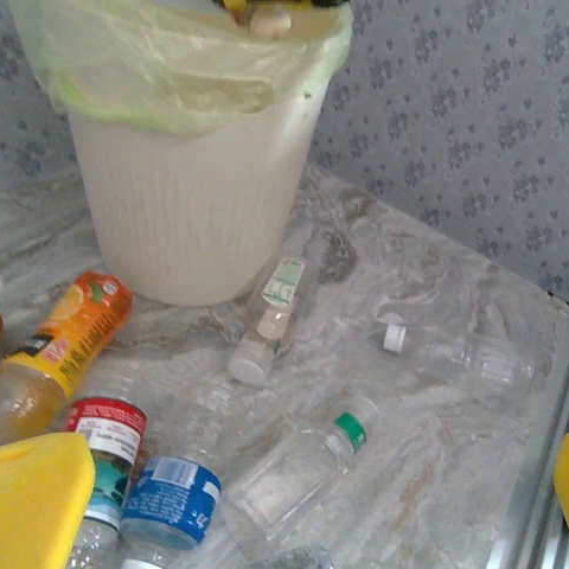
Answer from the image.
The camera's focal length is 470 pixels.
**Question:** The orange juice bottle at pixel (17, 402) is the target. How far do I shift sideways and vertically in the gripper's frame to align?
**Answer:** In the gripper's frame, pointing the fingers straight at the orange juice bottle at pixel (17, 402) calls for a shift of 9.5 in left and 6.7 in down.

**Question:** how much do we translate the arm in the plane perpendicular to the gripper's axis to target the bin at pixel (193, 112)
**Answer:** Move 3.8 in left and 1.5 in up to align with the bin at pixel (193, 112).

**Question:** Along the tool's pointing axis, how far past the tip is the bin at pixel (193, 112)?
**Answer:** Around 11.8 in forward.

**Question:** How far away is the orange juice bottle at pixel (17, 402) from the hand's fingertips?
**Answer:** I estimate 14.4 in.

